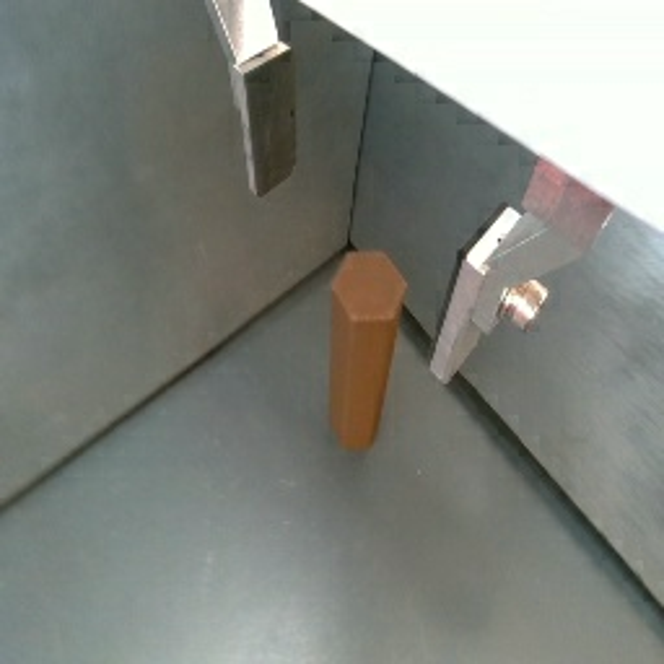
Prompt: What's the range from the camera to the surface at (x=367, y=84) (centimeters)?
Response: 30.6 cm

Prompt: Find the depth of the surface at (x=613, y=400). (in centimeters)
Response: 21.7 cm

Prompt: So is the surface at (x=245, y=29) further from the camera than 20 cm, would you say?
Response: no

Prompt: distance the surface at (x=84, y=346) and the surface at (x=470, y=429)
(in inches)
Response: 9.4 in

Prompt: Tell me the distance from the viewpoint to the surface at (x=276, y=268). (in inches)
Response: 11.4 in

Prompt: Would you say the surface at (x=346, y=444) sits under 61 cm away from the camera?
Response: yes

